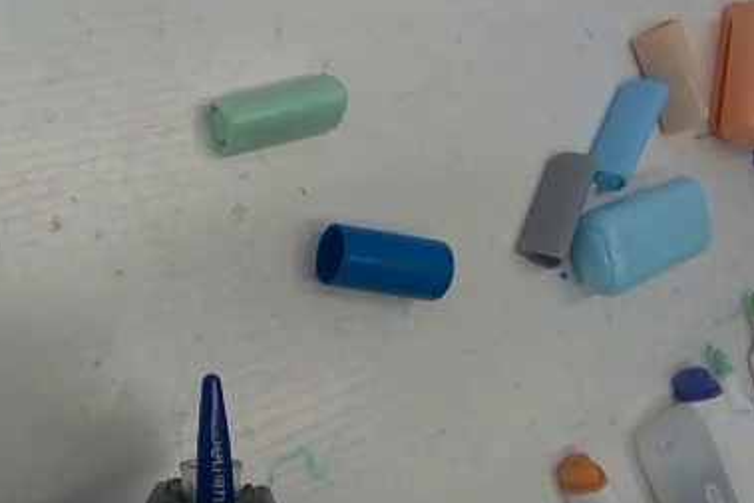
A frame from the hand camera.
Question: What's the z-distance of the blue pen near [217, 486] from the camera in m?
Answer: 0.127 m

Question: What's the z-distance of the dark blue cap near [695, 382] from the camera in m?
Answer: 0.235 m

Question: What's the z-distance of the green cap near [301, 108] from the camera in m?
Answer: 0.173 m

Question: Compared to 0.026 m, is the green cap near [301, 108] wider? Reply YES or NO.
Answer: NO

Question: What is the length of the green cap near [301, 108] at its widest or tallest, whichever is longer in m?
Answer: 0.032 m

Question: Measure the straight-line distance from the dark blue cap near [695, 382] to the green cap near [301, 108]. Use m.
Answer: 0.152 m

